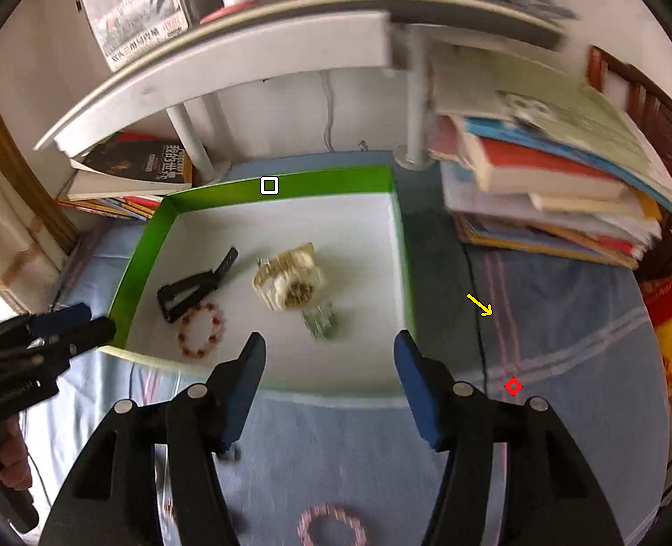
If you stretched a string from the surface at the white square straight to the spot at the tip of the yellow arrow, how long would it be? I get 25.8cm.
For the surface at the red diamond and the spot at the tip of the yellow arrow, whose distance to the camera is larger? That would be the spot at the tip of the yellow arrow.
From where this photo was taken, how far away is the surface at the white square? The camera is 27.8cm from the surface at the white square.
